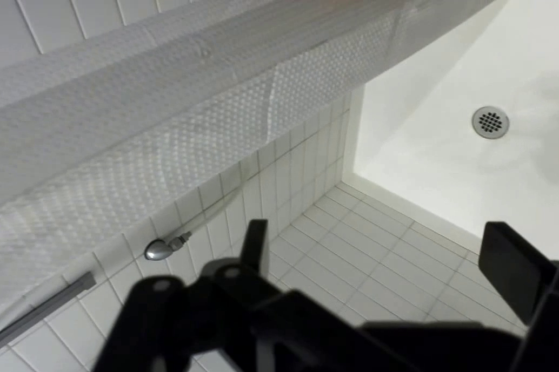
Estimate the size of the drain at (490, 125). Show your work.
Real size ≈ 10.9 cm
Edge pixels: (490, 106), (490, 139)
Size in the image = 139 − 106 = 33 px
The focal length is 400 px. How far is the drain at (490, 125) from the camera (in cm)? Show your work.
Depth = focal length × real size ÷ size in the image = 400 × 10.9 ÷ 33 = 132.1 cm
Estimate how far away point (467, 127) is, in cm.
134.8
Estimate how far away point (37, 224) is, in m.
0.322
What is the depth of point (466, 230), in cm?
159.1
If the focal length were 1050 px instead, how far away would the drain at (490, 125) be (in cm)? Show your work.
Depth = focal length × real size ÷ size in the image = 1050 × 10.9 ÷ 33 = 346.8 cm
